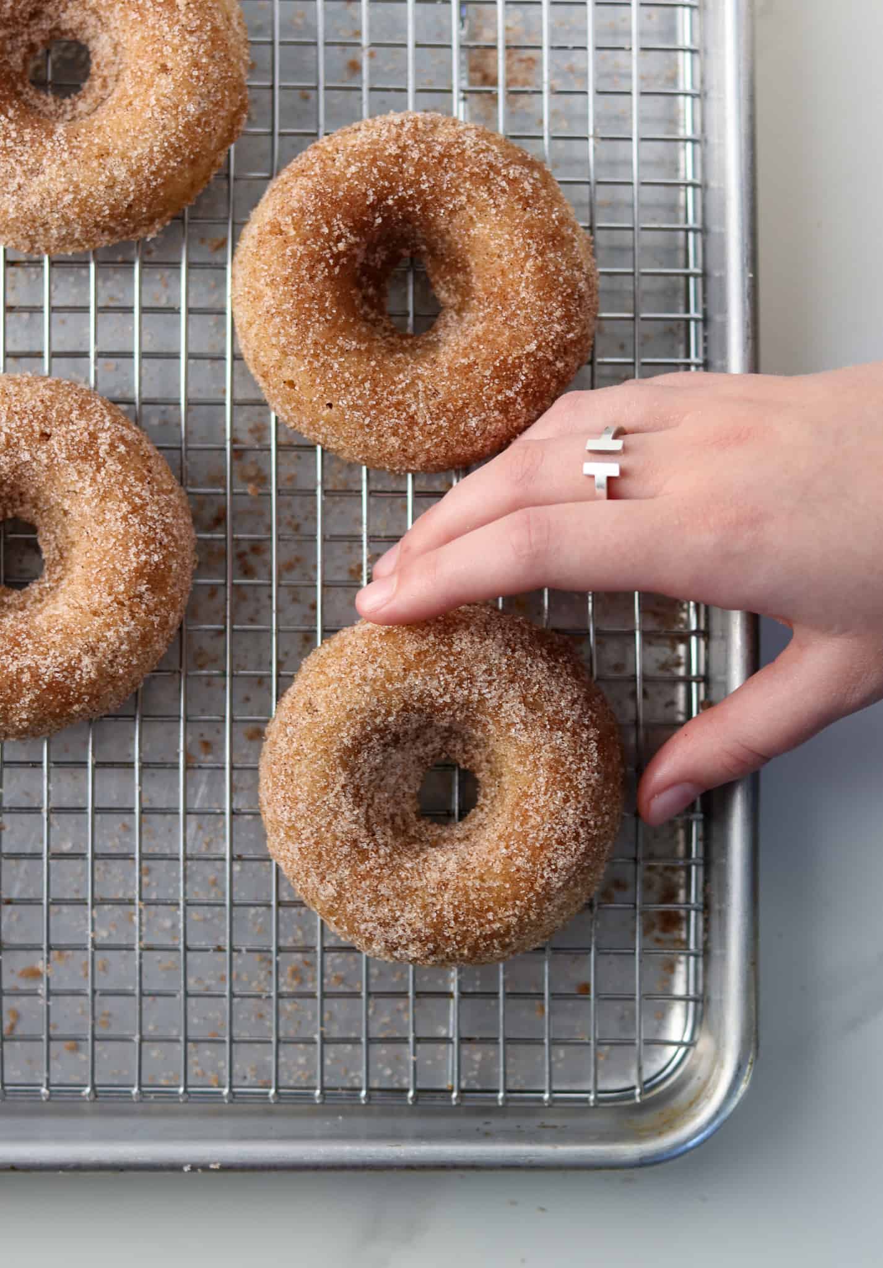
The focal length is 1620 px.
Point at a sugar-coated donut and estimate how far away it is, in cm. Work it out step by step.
Location: (470, 270)
Edges: (236, 324), (591, 260)
Apparent size = √((591 - 236)² + (324 - 260)²) = 361 px
Actual size ≈ 8.2 cm
Depth = focal length × actual size / apparent size = 1620 × 8.2 / 361 = 36.8 cm
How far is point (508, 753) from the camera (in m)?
0.372
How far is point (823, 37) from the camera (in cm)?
40.3
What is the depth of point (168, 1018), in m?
0.395
